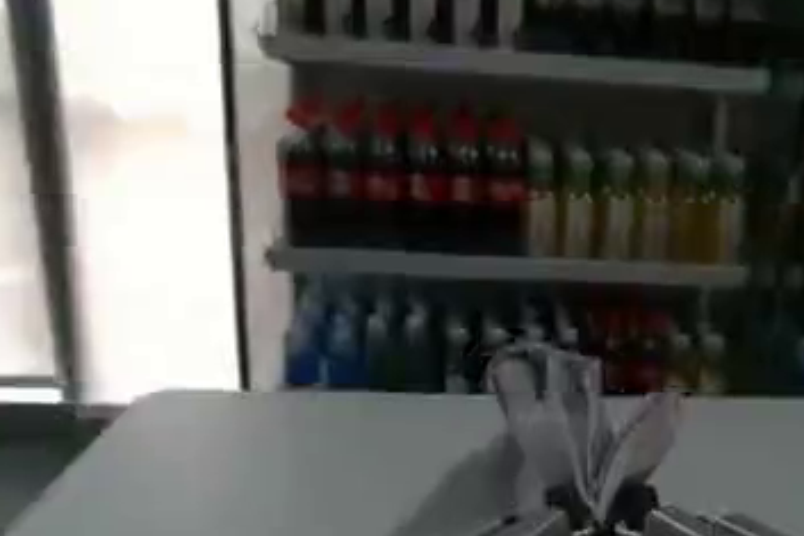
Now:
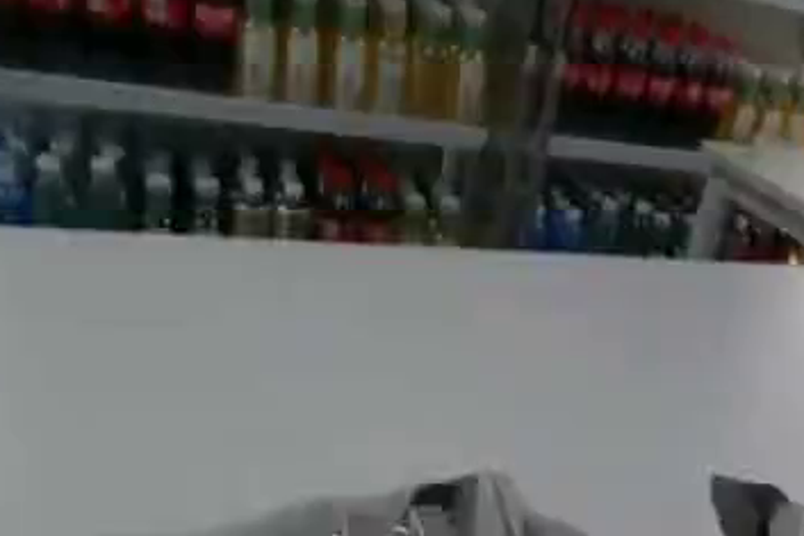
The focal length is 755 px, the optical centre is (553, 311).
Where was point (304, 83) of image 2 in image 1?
[580, 239]
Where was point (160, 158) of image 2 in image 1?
[459, 313]
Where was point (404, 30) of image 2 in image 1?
[667, 185]
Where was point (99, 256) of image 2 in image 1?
[464, 414]
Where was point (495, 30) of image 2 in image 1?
[753, 175]
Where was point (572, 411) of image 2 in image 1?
out of view
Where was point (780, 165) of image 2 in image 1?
out of view
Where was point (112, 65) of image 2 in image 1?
[427, 238]
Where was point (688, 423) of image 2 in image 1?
out of view
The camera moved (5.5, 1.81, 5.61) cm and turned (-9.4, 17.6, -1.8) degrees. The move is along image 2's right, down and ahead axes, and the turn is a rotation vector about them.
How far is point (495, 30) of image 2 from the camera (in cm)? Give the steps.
Match in image 1: (753, 175)
Lens distortion: small
With the camera's turn undone = (753, 175) rotated by (9.4, -17.6, 1.8) degrees = (526, 51)
Shift in x = 526 - 495 = 31 px
Pixels from centre = 526 - 553 = -27 px
Depth = (focal length * move right - pixels from centre * move ahead) / shift = (755 * 5.5 - (-27) * 5.61) / 31 = (4152.5 - (-151.47)) / 31 = 4303.97 / 31 = 138.8 cm
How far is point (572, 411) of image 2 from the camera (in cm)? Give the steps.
Match in image 1: out of view, so can't triangulate
Depth ≈ 46.7 cm
